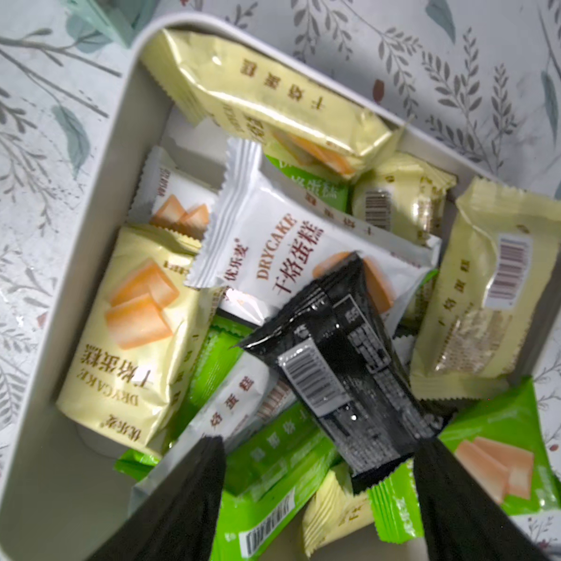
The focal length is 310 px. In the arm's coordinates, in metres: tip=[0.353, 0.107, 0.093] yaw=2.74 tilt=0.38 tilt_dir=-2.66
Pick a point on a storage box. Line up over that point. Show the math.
Storage box: at (64, 497)
Spot straight below the gripper: (289, 346)
Error right in the image ~ -0.097 m
Error up in the image ~ -0.040 m
Image right, in the arm's axes = (cos(yaw), sin(yaw)) = (cos(2.74), sin(2.74)) = (-0.920, 0.391)
Image up, in the arm's axes = (-sin(yaw), cos(yaw)) = (-0.391, -0.920)
Move = error right * image right + error up * image up = -0.097 * (-0.920, 0.391) + (-0.040) * (-0.391, -0.920) = (0.105, -0.001) m
Goal = tip + move = (0.353, 0.107) + (0.105, -0.001) = (0.458, 0.106) m
Length of the move = sqrt(0.105**2 + (-0.001)**2) = 0.105 m
Already lined up (within 0.02 m)? 0.105 >= 0.02, so no
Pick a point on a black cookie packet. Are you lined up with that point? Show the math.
Black cookie packet: at (323, 340)
Spot straight below the gripper: (289, 346)
Error right in the image ~ 0.004 m
Error up in the image ~ 0.028 m
Image right, in the arm's axes = (cos(yaw), sin(yaw)) = (cos(2.74), sin(2.74)) = (-0.920, 0.391)
Image up, in the arm's axes = (-sin(yaw), cos(yaw)) = (-0.391, -0.920)
Move = error right * image right + error up * image up = 0.004 * (-0.920, 0.391) + 0.028 * (-0.391, -0.920) = (-0.015, -0.024) m
Goal = tip + move = (0.353, 0.107) + (-0.015, -0.024) = (0.338, 0.083) m
Length of the move = sqrt((-0.015)**2 + (-0.024)**2) = 0.028 m
Lined up (within 0.02 m)? 0.028 >= 0.02, so no
